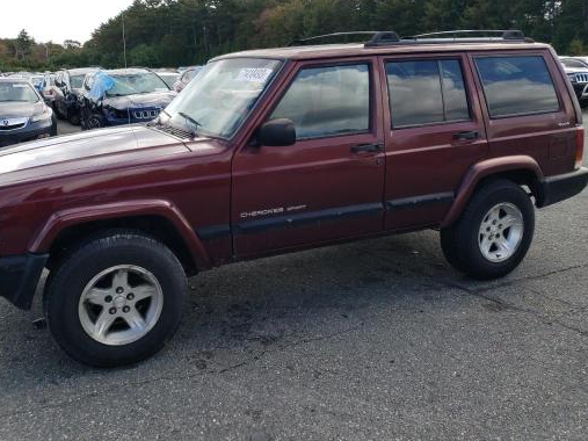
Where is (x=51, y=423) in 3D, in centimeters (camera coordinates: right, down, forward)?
(-123, 103, 295)

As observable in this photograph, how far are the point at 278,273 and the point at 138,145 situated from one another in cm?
180

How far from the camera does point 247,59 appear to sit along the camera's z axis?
4258mm

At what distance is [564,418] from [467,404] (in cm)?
46

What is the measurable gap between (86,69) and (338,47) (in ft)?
57.4

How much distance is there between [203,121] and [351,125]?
1031mm

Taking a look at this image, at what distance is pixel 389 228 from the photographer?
431 centimetres

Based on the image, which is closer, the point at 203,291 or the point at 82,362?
the point at 82,362

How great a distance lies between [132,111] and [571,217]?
8.11 m

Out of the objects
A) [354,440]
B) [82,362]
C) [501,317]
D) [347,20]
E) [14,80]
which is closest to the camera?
[354,440]

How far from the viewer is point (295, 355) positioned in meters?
3.63

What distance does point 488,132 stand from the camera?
14.9 ft

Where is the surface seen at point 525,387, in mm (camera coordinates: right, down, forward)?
(1266, 909, 3307)

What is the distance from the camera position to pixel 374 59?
413 cm

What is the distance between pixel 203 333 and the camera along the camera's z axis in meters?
3.93

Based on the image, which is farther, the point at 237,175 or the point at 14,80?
the point at 14,80

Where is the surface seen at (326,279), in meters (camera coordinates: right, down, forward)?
(0.27, 0.48, 4.88)

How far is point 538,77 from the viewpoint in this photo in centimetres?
488

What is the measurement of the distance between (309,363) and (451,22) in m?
54.1

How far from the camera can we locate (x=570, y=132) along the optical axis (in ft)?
16.3

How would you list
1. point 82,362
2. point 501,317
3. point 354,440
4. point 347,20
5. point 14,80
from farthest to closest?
point 347,20
point 14,80
point 501,317
point 82,362
point 354,440

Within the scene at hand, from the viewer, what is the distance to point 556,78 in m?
4.95

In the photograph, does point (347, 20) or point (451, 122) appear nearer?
point (451, 122)
